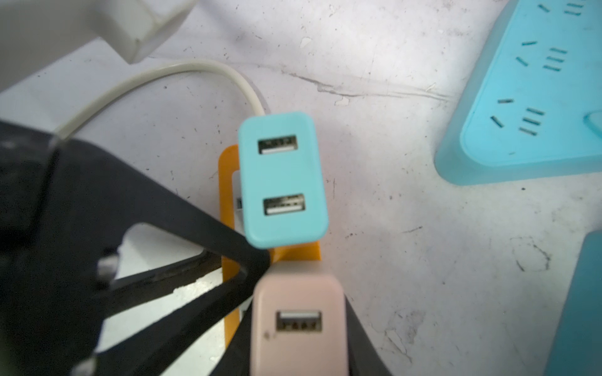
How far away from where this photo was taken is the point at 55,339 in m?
0.04

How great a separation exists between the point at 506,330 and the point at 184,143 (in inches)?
9.00

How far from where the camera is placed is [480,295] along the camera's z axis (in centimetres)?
12.7

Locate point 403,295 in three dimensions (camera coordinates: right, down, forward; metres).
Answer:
(0.064, 0.064, 0.127)

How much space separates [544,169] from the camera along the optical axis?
11.3 cm

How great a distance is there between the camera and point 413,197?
139 millimetres

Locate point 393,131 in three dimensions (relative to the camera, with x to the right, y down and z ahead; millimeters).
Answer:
(67, -33, 149)

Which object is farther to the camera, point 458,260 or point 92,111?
point 92,111

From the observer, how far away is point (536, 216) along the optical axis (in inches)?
5.36

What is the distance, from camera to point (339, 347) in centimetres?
6.0

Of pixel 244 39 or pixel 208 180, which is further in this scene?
pixel 244 39

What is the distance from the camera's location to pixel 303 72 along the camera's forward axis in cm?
16.0

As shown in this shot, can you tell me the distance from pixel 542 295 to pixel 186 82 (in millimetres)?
268

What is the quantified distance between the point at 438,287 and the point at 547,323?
64mm

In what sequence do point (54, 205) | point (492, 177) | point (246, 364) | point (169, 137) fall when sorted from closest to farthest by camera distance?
point (54, 205), point (246, 364), point (492, 177), point (169, 137)

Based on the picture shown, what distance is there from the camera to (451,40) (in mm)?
164

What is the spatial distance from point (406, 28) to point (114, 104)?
229 mm

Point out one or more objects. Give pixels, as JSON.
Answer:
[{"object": "pink plug", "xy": [296, 312]}]
